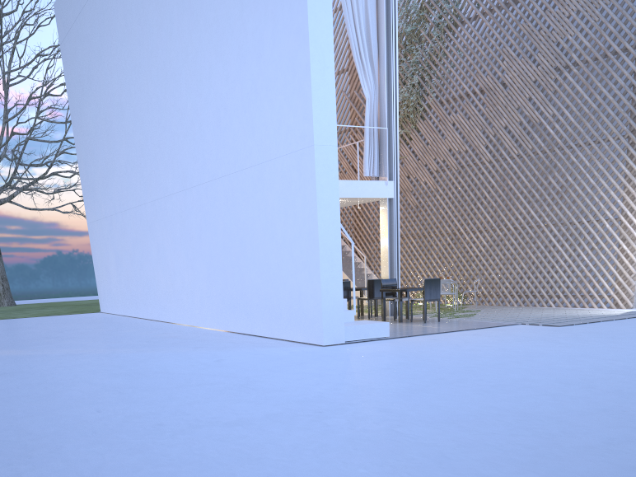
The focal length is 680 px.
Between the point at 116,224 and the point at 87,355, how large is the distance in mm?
5068

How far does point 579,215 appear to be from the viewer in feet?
26.4

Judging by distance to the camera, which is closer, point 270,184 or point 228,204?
point 270,184

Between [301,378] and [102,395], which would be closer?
[102,395]

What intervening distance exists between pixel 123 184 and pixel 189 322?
103 inches

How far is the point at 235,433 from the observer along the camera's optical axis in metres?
2.53

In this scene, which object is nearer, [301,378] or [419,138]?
[301,378]

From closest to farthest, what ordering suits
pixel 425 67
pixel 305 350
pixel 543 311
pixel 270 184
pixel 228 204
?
pixel 305 350
pixel 270 184
pixel 228 204
pixel 543 311
pixel 425 67

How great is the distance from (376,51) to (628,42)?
8.10 ft

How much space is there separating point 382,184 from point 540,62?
2265mm

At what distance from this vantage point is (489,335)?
5.53m

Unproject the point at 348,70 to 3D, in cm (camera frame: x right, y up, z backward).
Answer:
(46, 224, -1145)

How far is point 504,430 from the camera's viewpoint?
2.38m

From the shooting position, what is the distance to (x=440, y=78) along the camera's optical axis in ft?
32.6

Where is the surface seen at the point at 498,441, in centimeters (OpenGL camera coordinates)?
(62, -65, -223)

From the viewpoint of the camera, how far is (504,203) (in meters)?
10.6

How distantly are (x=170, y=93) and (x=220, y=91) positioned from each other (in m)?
1.29

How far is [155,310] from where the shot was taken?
9.13 meters

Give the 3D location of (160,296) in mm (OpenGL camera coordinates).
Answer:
(-1976, -707, -8889)

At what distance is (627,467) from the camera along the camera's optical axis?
1863 mm

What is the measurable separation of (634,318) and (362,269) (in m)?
5.06

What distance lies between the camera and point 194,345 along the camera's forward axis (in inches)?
231

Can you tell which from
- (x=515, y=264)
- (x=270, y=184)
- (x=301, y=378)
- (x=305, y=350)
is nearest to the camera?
(x=301, y=378)
